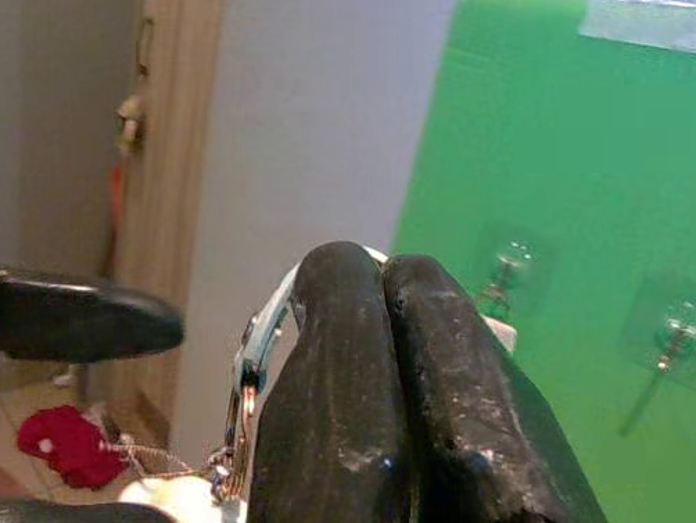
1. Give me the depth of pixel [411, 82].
16.2 inches
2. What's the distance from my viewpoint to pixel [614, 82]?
12.3 inches
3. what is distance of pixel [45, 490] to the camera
42.4 inches
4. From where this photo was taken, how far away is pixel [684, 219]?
11.6 inches
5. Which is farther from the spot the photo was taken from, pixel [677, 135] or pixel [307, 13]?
Pixel [307, 13]
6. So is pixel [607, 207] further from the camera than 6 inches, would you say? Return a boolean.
True
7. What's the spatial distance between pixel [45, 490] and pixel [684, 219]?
46.6 inches
